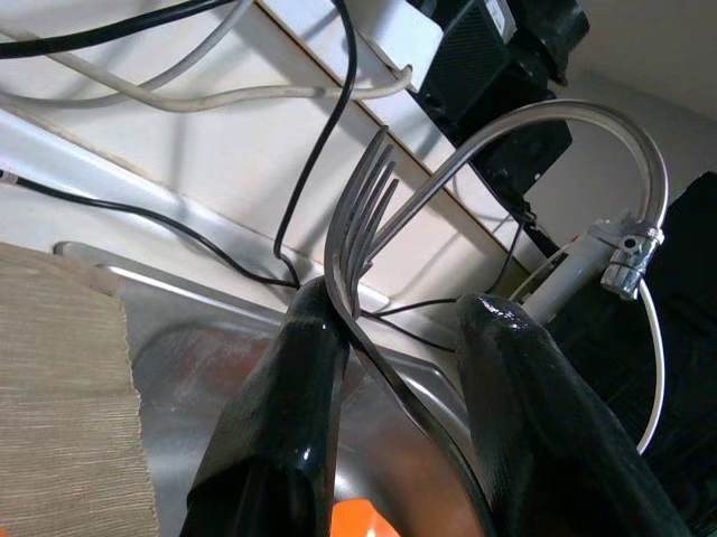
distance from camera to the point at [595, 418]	6 cm
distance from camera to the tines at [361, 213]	10 cm
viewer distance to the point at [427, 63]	39 cm
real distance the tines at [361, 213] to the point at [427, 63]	33 cm
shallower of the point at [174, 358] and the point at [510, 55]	The point at [174, 358]
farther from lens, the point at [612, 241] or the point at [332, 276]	The point at [612, 241]
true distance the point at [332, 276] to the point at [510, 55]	64 cm
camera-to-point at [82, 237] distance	33 cm
